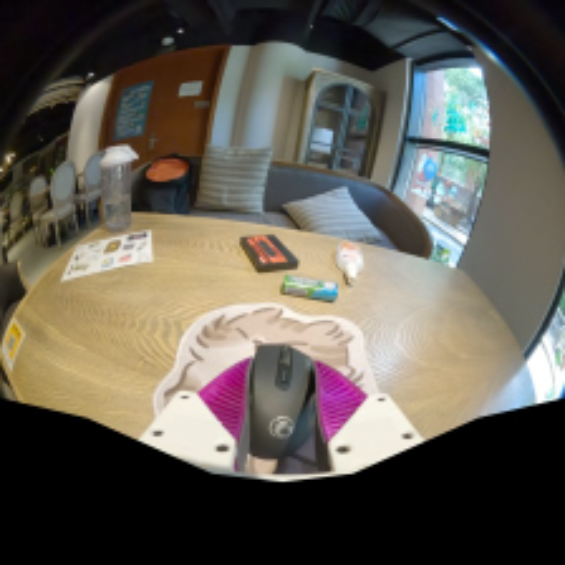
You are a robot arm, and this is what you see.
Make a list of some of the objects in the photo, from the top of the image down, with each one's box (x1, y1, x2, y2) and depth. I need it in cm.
1. wooden cabinet: [298, 71, 383, 177], 172.0 cm
2. striped pillow: [194, 146, 272, 212], 119.4 cm
3. clear plastic bottle: [101, 146, 139, 232], 32.5 cm
4. black bag: [134, 154, 192, 214], 101.9 cm
5. striped pillow: [282, 187, 383, 242], 119.2 cm
6. white sticker sheet: [61, 230, 154, 282], 35.4 cm
7. black red cassette tape: [240, 235, 298, 272], 41.0 cm
8. white glue bottle: [335, 242, 363, 285], 43.5 cm
9. green battery pack: [282, 275, 338, 303], 33.8 cm
10. beige mouse pad: [154, 303, 378, 414], 23.9 cm

